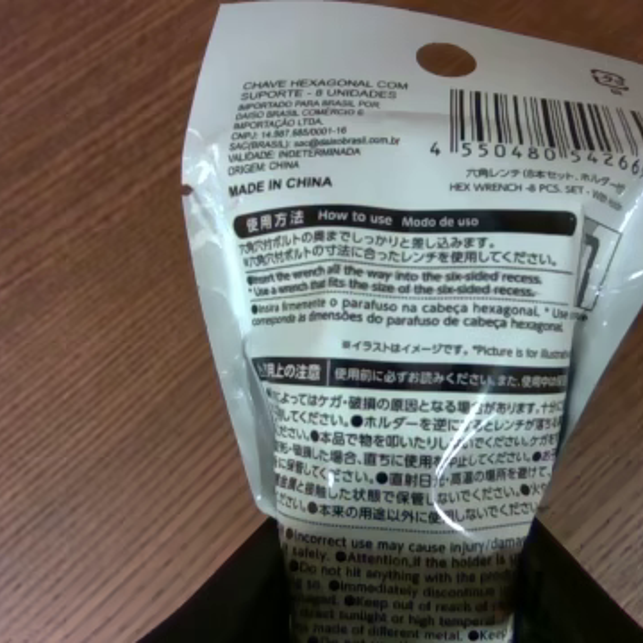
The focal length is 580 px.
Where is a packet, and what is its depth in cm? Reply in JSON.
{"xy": [434, 225], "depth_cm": 7.6}
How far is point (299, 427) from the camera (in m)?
0.076
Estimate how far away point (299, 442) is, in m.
0.076
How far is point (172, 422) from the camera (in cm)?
15.3
